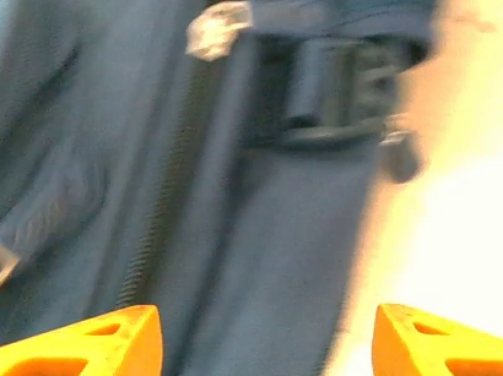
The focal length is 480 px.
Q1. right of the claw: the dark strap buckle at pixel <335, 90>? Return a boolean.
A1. True

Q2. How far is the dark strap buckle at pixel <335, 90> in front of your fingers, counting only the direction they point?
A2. 6.9 cm.

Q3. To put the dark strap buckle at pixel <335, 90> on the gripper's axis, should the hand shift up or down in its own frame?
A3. Up.

